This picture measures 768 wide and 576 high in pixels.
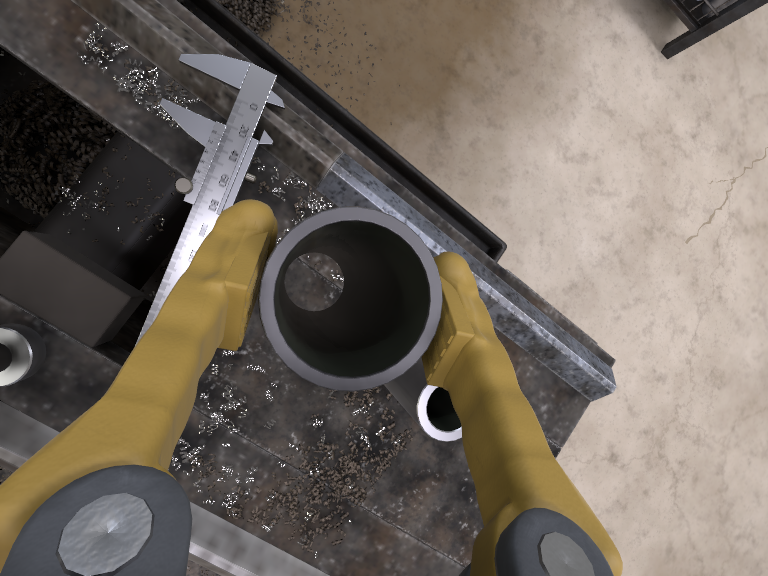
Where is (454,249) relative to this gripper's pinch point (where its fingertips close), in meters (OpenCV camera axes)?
(0.075, -0.027, 0.219)

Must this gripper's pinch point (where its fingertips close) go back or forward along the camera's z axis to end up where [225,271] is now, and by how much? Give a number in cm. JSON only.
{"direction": "back", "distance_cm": 3.9}

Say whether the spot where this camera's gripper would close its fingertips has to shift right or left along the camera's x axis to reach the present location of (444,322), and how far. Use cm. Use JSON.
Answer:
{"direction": "right", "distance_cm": 2.9}

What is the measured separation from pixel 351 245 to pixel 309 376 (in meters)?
0.08

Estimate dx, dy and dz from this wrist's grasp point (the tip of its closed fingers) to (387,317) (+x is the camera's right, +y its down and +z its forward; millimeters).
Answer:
(13, 18, 15)

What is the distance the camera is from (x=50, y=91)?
23.61 inches

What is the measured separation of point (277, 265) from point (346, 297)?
16.0 cm

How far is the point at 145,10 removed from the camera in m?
0.28

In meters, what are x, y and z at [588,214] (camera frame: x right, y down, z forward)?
(0.723, -0.260, 1.414)

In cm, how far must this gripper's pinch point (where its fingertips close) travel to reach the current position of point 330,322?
9.0

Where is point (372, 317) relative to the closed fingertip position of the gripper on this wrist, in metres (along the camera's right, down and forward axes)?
(0.007, 0.020, 0.036)

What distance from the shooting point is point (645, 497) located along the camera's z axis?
4.973 feet

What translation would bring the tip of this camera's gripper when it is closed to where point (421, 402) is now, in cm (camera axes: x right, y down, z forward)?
(3.3, 7.1, 8.9)

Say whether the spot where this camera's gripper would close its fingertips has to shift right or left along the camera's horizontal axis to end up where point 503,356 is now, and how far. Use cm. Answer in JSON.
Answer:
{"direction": "right", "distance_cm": 4.4}

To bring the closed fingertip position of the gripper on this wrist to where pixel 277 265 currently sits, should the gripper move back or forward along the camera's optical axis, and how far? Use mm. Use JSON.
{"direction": "back", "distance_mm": 33}

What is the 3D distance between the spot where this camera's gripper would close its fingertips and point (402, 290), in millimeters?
20

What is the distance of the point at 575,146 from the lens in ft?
4.57

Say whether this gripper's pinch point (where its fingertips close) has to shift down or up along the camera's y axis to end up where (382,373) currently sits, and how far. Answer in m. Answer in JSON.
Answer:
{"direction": "down", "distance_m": 0.030}

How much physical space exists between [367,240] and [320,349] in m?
0.04

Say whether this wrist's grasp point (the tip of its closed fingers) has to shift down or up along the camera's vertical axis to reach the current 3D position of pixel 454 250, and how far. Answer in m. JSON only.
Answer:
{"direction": "up", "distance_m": 0.026}
